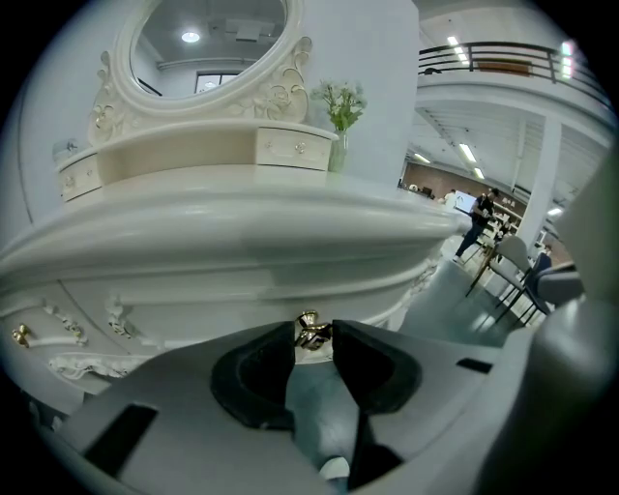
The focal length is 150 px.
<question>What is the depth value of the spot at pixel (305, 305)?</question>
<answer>Approximately 10.1 cm.</answer>
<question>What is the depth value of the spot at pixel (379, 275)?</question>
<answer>Approximately 10.8 cm.</answer>
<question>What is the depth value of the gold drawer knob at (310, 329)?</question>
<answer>Approximately 9.8 cm.</answer>
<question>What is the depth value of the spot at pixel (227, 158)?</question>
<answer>Approximately 26.5 cm.</answer>
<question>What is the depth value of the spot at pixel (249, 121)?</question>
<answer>Approximately 21.4 cm.</answer>
